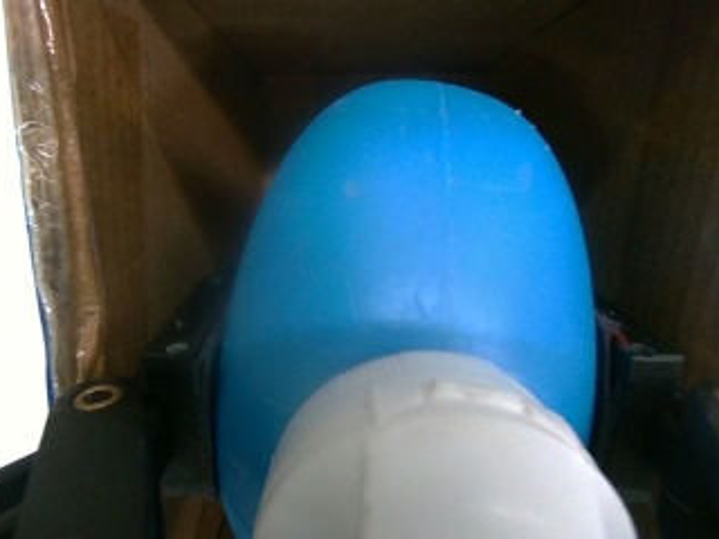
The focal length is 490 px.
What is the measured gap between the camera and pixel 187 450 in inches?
2.90

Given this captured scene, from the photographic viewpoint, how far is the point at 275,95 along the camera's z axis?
0.691ft

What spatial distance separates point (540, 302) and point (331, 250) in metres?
0.033

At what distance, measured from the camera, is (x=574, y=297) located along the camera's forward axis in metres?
0.079

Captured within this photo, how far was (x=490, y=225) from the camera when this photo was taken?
7.4cm

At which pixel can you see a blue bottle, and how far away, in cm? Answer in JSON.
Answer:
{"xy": [412, 259], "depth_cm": 7.0}

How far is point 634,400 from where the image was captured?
0.250 ft

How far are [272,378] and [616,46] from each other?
106 mm

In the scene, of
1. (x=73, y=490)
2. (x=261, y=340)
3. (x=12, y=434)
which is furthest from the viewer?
(x=12, y=434)

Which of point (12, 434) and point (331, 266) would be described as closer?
point (331, 266)

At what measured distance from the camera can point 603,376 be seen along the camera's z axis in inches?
3.22

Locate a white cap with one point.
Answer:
(434,461)

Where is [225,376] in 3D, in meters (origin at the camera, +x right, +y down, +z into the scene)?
(-0.021, 0.017, 0.077)

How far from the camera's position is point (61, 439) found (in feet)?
0.193

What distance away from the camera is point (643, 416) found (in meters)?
0.077

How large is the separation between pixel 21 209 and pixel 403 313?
0.243 metres

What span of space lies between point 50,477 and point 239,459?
28 millimetres

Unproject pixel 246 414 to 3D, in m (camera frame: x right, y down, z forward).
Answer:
(-0.017, 0.022, 0.074)

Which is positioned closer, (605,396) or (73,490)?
(73,490)
